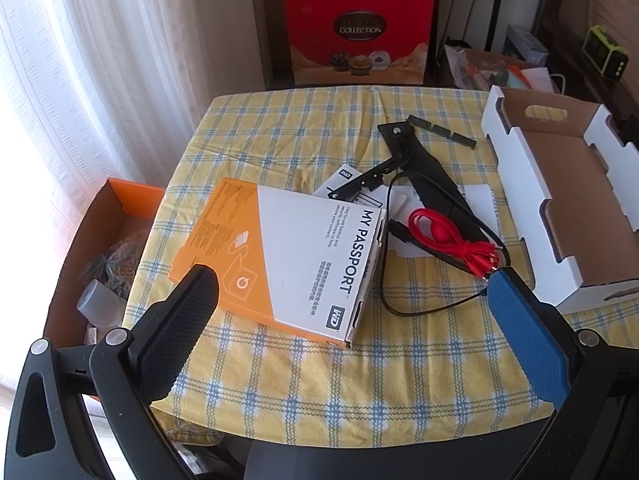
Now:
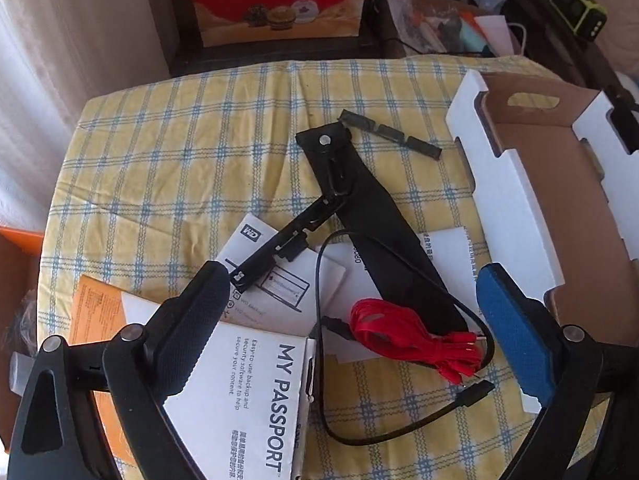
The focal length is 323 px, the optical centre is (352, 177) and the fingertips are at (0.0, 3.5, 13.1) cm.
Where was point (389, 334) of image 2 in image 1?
[435, 231]
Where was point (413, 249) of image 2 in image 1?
[452, 190]
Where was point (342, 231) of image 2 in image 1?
[406, 175]
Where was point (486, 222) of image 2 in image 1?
[505, 184]
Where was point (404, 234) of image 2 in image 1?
[448, 182]
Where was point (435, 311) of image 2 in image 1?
[467, 228]
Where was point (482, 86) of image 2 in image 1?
[500, 94]
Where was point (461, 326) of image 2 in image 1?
[484, 239]
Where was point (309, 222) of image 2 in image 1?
[384, 169]
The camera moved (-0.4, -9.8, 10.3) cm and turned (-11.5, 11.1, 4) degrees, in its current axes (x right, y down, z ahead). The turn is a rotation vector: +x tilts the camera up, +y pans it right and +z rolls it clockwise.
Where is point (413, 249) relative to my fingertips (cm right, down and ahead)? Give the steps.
Same point in image 1: (452, 190)
Lens distortion: small
Corrected for the turn = (452, 190) rotated by (11.5, -11.1, -4) degrees = (386, 121)
Disparity in y = 121 - 249 = -128 px
Pixels from centre = 121 - 177 = -56 px
Depth = (focal length × move down - pixels from centre × move ahead) / disparity = (323 × (-9.8) - (-56) × 10.3) / (-128) = (-3165.4 - (-576.8)) / (-128) = -2588.6 / (-128) = 20.2 cm
Right of the camera = (x - centre x) × depth / focal length = (413 - 352) × 20.2 / 323 = 3.8 cm
Down from the camera = (y - centre y) × depth / focal length = (249 - 177) × 20.2 / 323 = 4.5 cm
From the fingertips = (right, down, depth) - fingertips = (3.8, 4.5, 20.2) - (0.0, 3.5, 13.1) = (3.8, 1.0, 7.1) cm
Between the fingers? no
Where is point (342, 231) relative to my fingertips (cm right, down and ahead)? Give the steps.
Same point in image 1: (406, 175)
Lens distortion: small
Corrected for the turn = (406, 175) rotated by (11.5, -11.1, -4) degrees = (341, 108)
Disparity in y = 108 - 231 = -123 px
Pixels from centre = 108 - 177 = -69 px
Depth = (focal length × move down - pixels from centre × move ahead) / disparity = (323 × (-9.8) - (-69) × 10.3) / (-123) = (-3165.4 - (-710.7)) / (-123) = -2454.7 / (-123) = 20.0 cm
Right of the camera = (x - centre x) × depth / focal length = (342 - 352) × 20.0 / 323 = -0.6 cm
Down from the camera = (y - centre y) × depth / focal length = (231 - 177) × 20.0 / 323 = 3.3 cm
From the fingertips = (right, down, depth) - fingertips = (-0.6, 3.3, 20.0) - (0.0, 3.5, 13.1) = (-0.6, -0.2, 6.9) cm
Between the fingers? no
